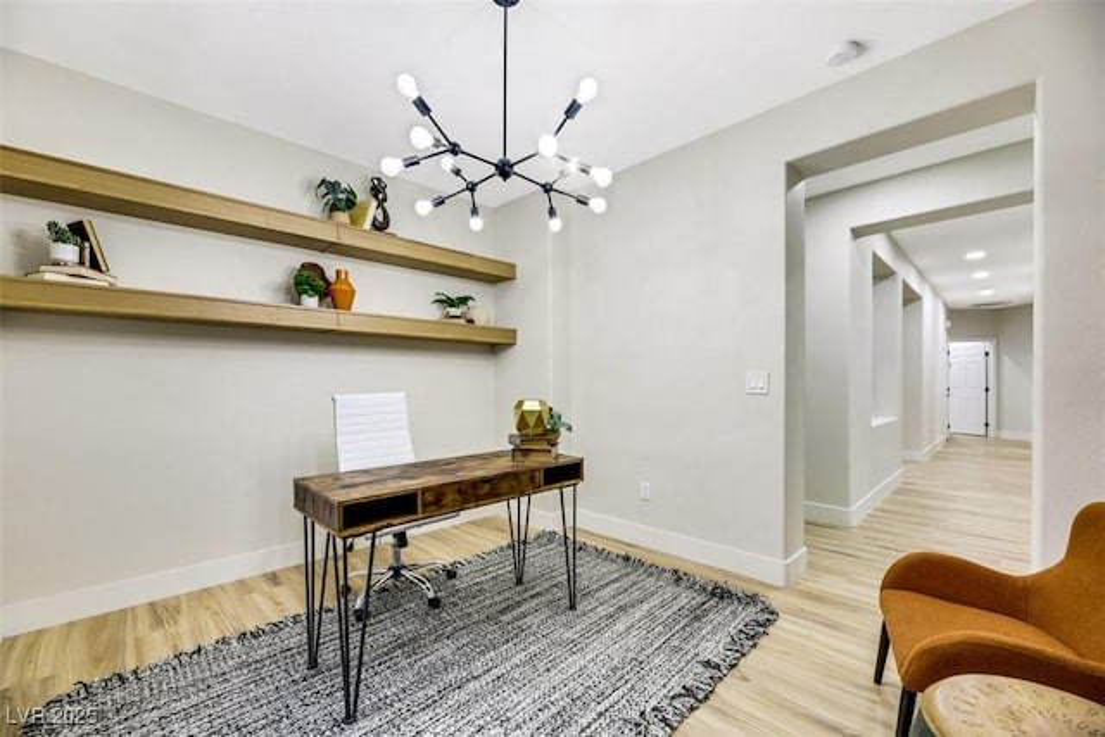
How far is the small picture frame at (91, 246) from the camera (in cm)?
220.7
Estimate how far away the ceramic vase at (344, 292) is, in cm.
300.0
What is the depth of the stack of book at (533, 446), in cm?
244.7
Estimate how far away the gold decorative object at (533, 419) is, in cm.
242.8
